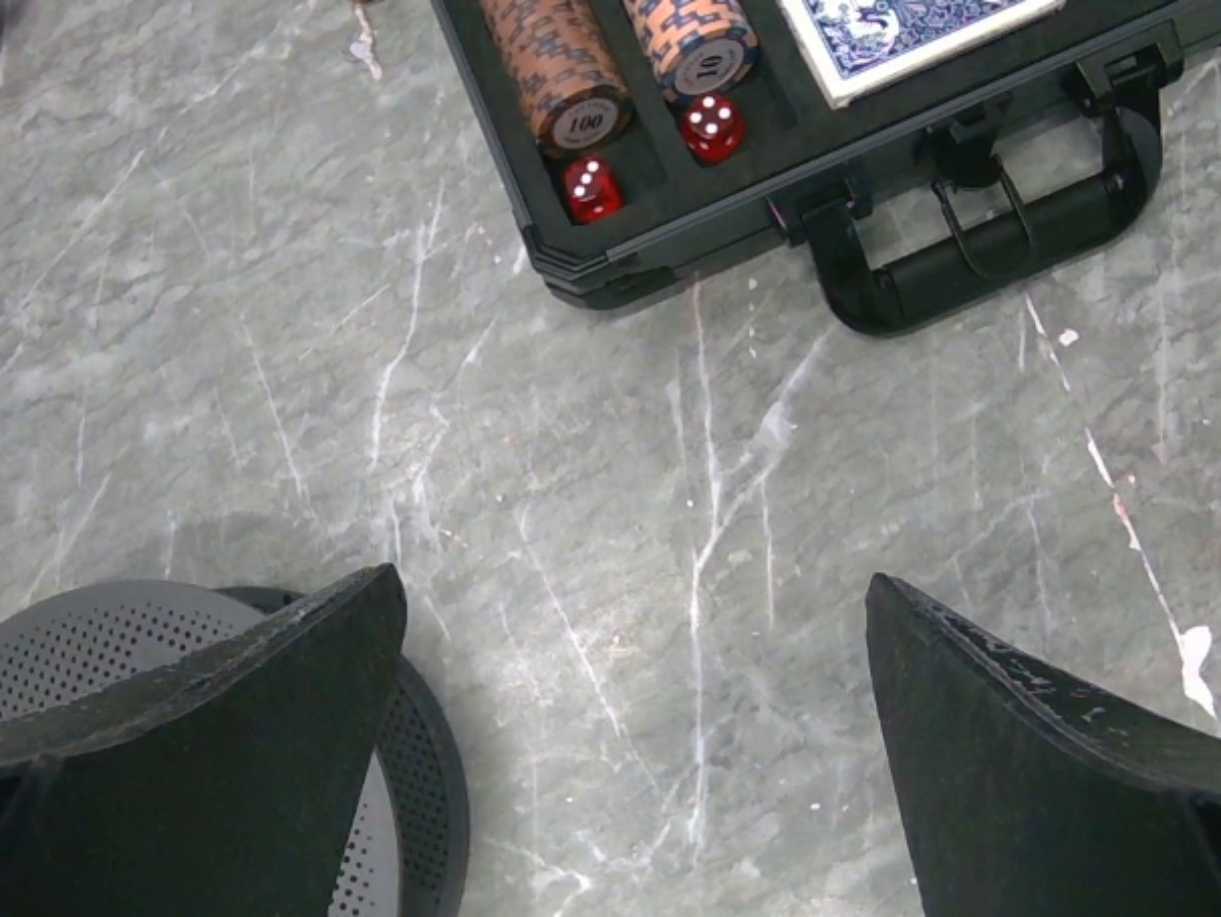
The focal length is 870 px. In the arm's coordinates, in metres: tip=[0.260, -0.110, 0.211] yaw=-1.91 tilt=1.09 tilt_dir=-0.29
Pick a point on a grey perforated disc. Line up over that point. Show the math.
Grey perforated disc: at (101, 633)
Spot straight below the gripper: (700, 633)
Gap right in the image ≈ -0.206 m
Gap up in the image ≈ -0.005 m
Image right, in the arm's axes = (cos(yaw), sin(yaw)) = (cos(-1.91), sin(-1.91)) = (-0.333, -0.943)
Image up, in the arm's axes = (-sin(yaw), cos(yaw)) = (0.943, -0.333)
Move = gap right × image right + gap up × image up = -0.206 × (-0.333, -0.943) + (-0.005) × (0.943, -0.333) = (0.064, 0.196) m
Target = tip + move = (0.260, -0.110) + (0.064, 0.196) = (0.324, 0.086) m
Distance to move = √(0.064² + 0.196²) = 0.206 m
Lined up already (within 0.02 m)? 0.206 ≥ 0.02, so no
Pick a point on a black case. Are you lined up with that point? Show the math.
Black case: at (827, 160)
Spot straight below the gripper: (700, 633)
Gap right in the image ≈ 0.048 m
Gap up in the image ≈ 0.167 m
Image right, in the arm's axes = (cos(yaw), sin(yaw)) = (cos(-1.91), sin(-1.91)) = (-0.333, -0.943)
Image up, in the arm's axes = (-sin(yaw), cos(yaw)) = (0.943, -0.333)
Move = gap right × image right + gap up × image up = 0.048 × (-0.333, -0.943) + 0.167 × (0.943, -0.333) = (0.141, -0.101) m
Target = tip + move = (0.260, -0.110) + (0.141, -0.101) = (0.401, -0.211) m
Distance to move = √(0.141² + (-0.101)²) = 0.173 m
Lined up (within 0.02 m)? 0.173 ≥ 0.02, so no
